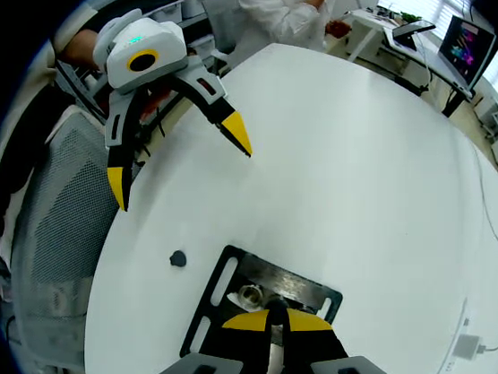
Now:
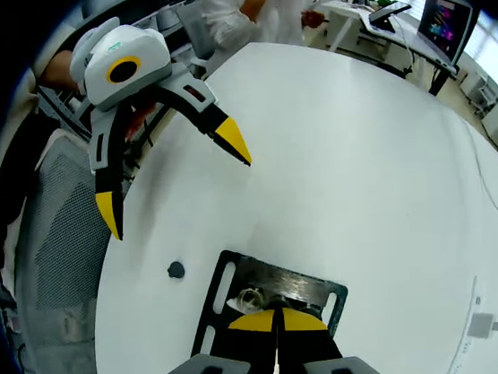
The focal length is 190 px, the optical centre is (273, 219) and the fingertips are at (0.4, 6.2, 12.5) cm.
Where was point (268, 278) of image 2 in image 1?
[269, 277]
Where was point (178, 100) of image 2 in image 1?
[191, 91]
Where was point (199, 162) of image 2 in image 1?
[207, 153]
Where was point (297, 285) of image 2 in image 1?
[296, 287]
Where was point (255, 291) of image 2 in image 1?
[256, 288]
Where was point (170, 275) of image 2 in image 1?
[172, 263]
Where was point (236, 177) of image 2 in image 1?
[242, 172]
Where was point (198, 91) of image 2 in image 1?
[210, 84]
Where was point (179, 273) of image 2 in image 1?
[181, 262]
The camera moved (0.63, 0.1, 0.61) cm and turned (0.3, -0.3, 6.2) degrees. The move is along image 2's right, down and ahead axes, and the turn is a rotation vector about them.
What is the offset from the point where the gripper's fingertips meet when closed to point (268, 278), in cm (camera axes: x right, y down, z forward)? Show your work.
In image 1: (269, 277)
Lens distortion: small
With the camera's turn undone = (269, 277) rotated by (-0.3, 0.3, -6.2) degrees = (276, 278)
Shift in x = 276 - 268 = 8 px, too small to triangulate
Depth ≈ 14.2 cm
Right of the camera ≈ -0.4 cm
Down from the camera ≈ 4.6 cm
From the fingertips = (right, down, depth) - fingertips = (-0.4, 4.6, 14.2) - (0.4, 6.2, 12.5) = (-0.8, -1.6, 1.7) cm
Would the fingertips close on that exact spot? no
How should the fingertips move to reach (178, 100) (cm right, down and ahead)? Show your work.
In image 1: (191, 91)
Lens distortion: too large to triangulate
Depth ≈ 13.1 cm
Right of the camera ≈ -8.6 cm
Down from the camera ≈ -10.7 cm
From the fingertips = (right, down, depth) - fingertips = (-8.6, -10.7, 13.1) - (0.4, 6.2, 12.5) = (-9.0, -16.9, 0.6) cm
Would the fingertips close on that exact spot? no
